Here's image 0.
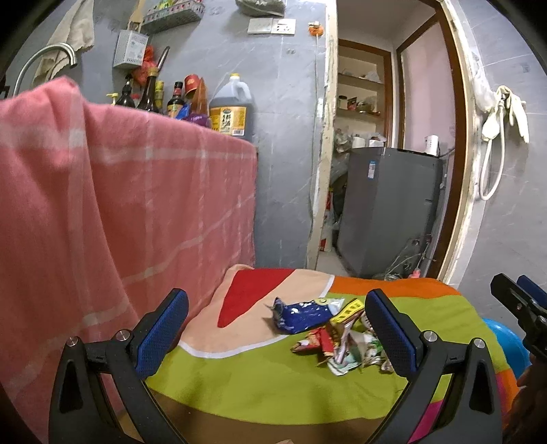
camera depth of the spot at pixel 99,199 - 9cm.
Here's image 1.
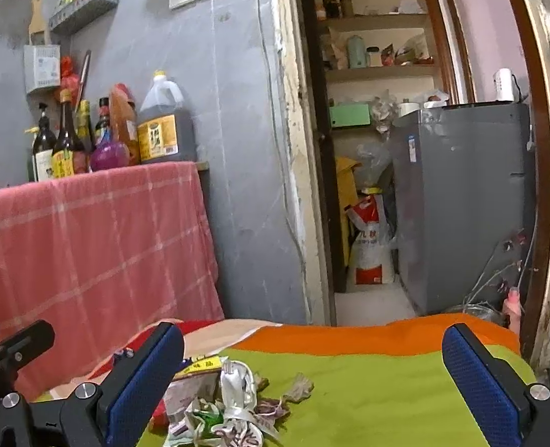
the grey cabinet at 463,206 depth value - 96cm.
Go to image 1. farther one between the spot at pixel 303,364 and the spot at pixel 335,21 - The spot at pixel 335,21.
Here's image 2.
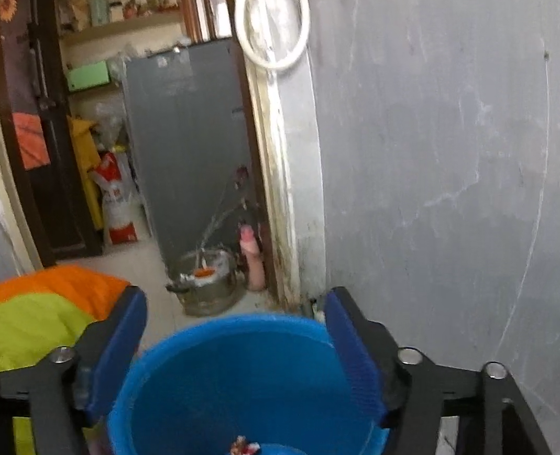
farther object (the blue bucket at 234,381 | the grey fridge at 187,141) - The grey fridge.
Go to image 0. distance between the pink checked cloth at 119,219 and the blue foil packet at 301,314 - 24cm.
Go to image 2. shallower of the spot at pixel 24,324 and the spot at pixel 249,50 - The spot at pixel 24,324.
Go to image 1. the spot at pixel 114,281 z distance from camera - 42cm.
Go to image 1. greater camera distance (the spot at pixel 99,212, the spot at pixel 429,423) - The spot at pixel 99,212.
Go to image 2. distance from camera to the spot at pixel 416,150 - 51cm.
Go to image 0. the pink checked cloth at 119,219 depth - 12cm.
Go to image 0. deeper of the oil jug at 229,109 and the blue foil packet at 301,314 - The oil jug.
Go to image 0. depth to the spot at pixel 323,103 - 60cm.
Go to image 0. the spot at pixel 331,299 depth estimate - 29cm.
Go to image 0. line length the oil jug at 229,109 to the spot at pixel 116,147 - 54cm.
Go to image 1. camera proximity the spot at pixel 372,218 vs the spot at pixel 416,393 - The spot at pixel 416,393.
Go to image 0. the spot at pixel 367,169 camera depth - 113cm.
